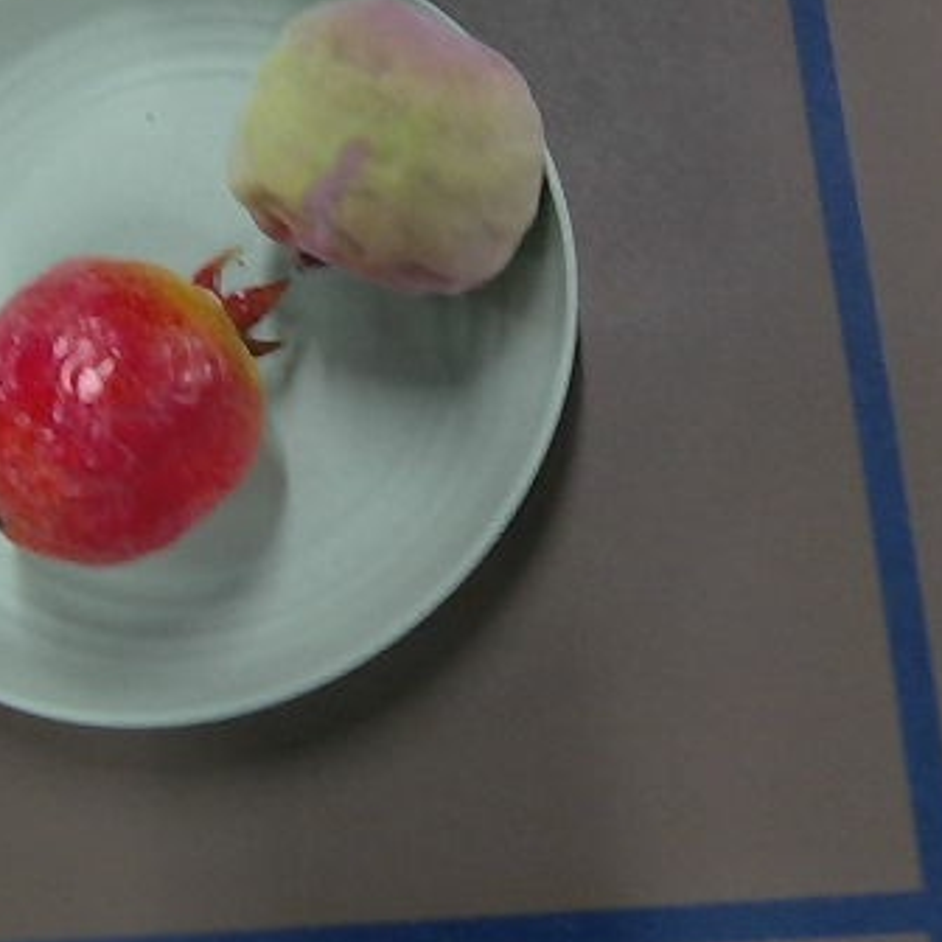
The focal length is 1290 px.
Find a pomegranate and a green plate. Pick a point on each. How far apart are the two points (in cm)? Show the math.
Pomegranate: at (102, 407), depth ≈ 31.1 cm
Green plate: at (60, 121), depth ≈ 40.3 cm
Offset across the image ≈ 9.2 cm
Depth offset = 40.3 - 31.1 = 9.2 cm
Distance = sqrt(offset across the image^2 + depth offset^2) = sqrt(9.2^2 + 9.2^2) = 13.0 cm
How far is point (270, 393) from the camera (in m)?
0.375
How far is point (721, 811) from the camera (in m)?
0.336
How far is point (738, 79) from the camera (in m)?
0.379
